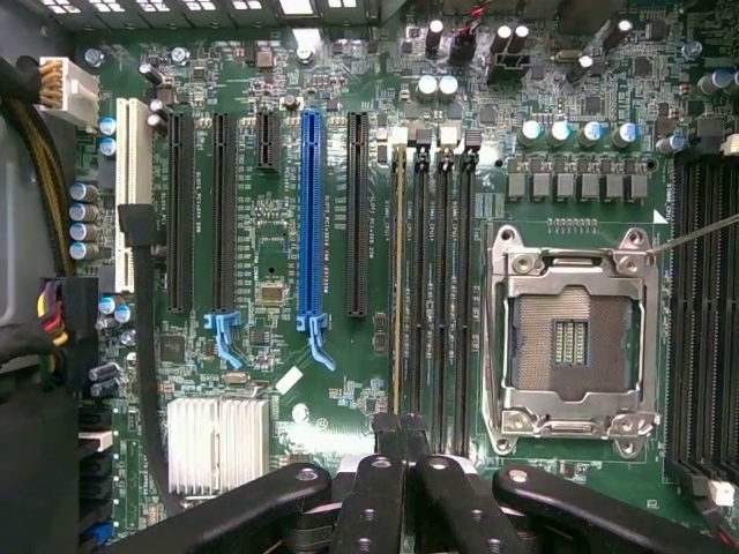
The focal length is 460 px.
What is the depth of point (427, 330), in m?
0.205
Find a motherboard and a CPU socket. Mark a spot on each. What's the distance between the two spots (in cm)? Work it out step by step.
Motherboard: at (417, 210), depth ~ 20.3 cm
CPU socket: at (570, 314), depth ~ 20.0 cm
Difference across the image ~ 8.2 cm
Depth difference = 20.3 - 20.0 = 0.3 cm
Straight-line distance = sqrt(difference across the image**2 + depth difference**2) = sqrt(8.2**2 + 0.3**2) = 8.2 cm
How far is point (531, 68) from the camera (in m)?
0.201
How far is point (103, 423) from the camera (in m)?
0.212
